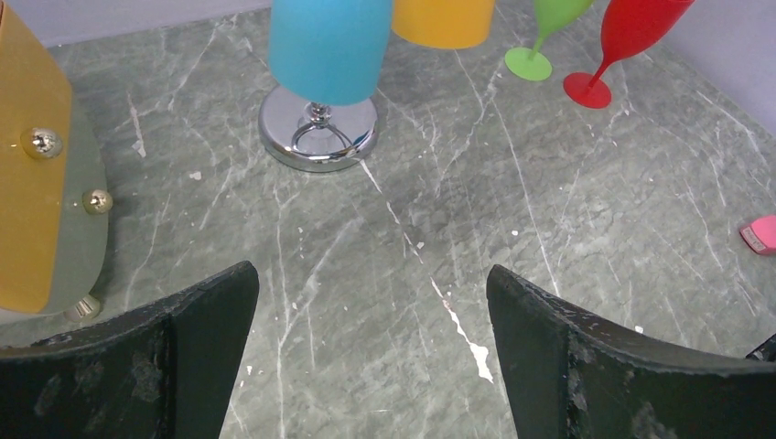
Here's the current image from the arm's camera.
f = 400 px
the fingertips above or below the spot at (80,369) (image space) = above
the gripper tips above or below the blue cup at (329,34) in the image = below
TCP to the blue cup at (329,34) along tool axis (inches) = 6.3
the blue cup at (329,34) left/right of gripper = left
